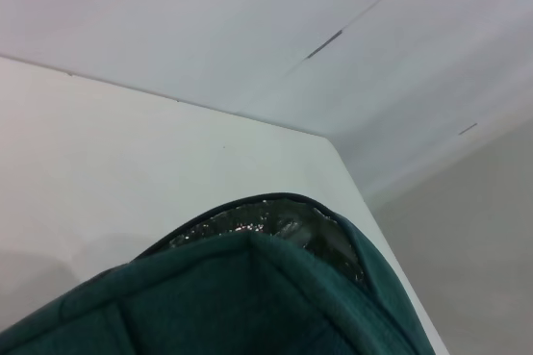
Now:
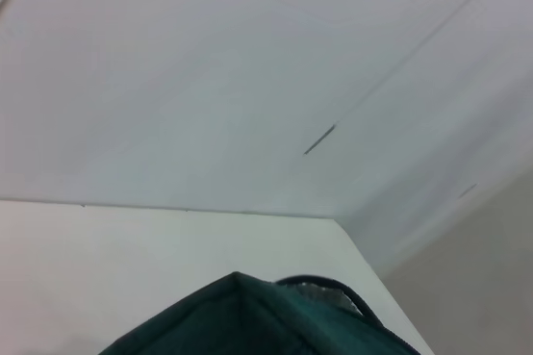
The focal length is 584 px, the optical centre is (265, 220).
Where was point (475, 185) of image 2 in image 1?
[474, 123]
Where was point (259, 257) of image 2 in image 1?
[247, 160]
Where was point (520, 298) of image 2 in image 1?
[500, 243]
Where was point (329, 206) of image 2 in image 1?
[324, 122]
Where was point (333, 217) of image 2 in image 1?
[325, 135]
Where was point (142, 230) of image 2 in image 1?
[129, 112]
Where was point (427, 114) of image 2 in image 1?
[437, 34]
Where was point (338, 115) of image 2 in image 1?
[345, 18]
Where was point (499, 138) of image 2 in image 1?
[506, 74]
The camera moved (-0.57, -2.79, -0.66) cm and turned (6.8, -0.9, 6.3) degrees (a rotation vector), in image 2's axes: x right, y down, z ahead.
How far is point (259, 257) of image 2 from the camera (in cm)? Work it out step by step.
Same point in image 1: (247, 160)
Lens distortion: small
Without the rotation = (247, 160) rotated by (-6.8, 0.9, -6.3) degrees = (254, 231)
Parallax in y = 231 - 257 = -26 px
Pixels from centre = 231 - 220 = 11 px
Depth = (focal length · move down - pixels from centre · move ahead) / parallax = (584 · (-2.79) - 11 · (-0.66)) / (-26) = (-1629.36 - (-7.26)) / (-26) = -1622.1 / (-26) = 62.4 cm
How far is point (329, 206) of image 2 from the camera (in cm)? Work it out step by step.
Same point in image 1: (324, 122)
Lens distortion: small
Without the rotation = (324, 122) rotated by (-6.8, 0.9, -6.3) degrees = (325, 186)
Parallax in y = 186 - 206 = -20 px
Pixels from centre = 186 - 220 = -34 px
Depth = (focal length · move down - pixels from centre · move ahead) / parallax = (584 · (-2.79) - (-34) · (-0.66)) / (-20) = (-1629.36 - 22.44) / (-20) = -1651.8 / (-20) = 82.6 cm
